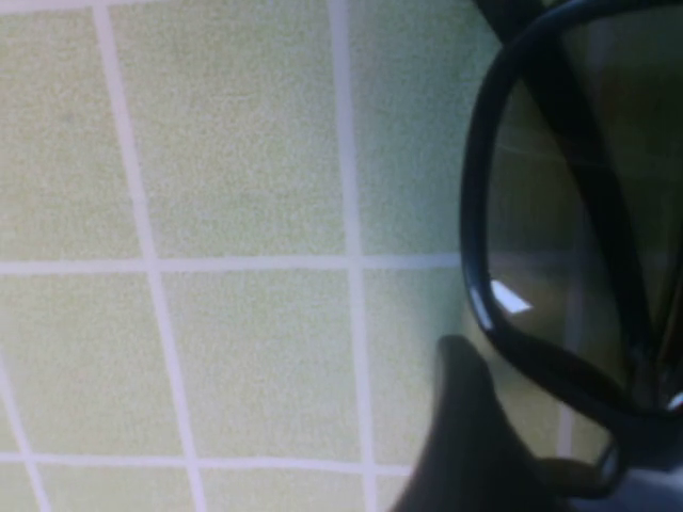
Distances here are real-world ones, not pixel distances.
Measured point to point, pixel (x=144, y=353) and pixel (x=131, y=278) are 1.9 cm apart.
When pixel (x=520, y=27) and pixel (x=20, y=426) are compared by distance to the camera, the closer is pixel (x=520, y=27).
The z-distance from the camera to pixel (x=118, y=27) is 11.9 cm.
